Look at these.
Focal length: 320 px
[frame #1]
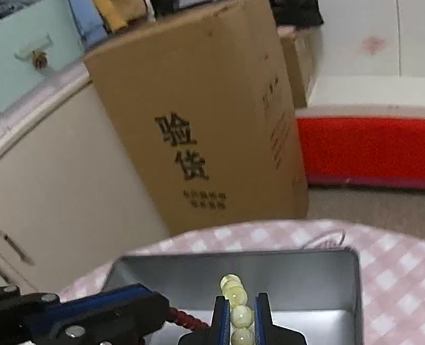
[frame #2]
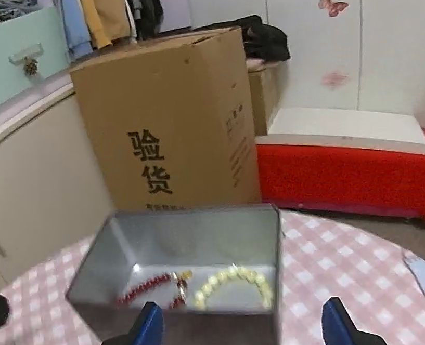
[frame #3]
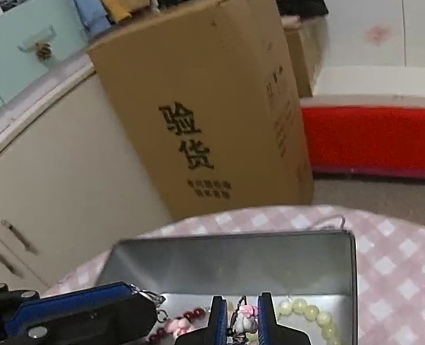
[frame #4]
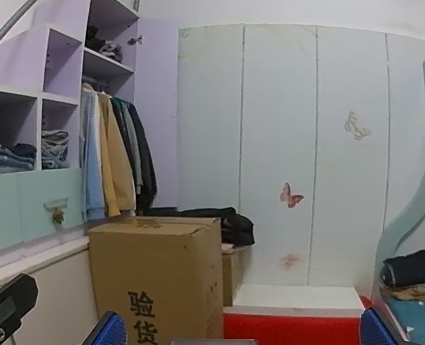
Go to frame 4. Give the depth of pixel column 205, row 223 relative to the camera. Approximately 120.7 cm
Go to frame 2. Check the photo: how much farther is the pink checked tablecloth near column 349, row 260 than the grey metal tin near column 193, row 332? Approximately 7.7 cm
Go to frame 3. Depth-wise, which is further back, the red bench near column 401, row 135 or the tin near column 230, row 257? The red bench
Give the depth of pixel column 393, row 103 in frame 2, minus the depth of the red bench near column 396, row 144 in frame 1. 28.9 cm
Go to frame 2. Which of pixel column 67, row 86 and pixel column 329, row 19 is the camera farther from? Pixel column 329, row 19
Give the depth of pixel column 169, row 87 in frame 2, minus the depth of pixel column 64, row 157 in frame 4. -50.0 cm
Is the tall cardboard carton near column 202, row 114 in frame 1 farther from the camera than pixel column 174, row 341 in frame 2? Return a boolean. True
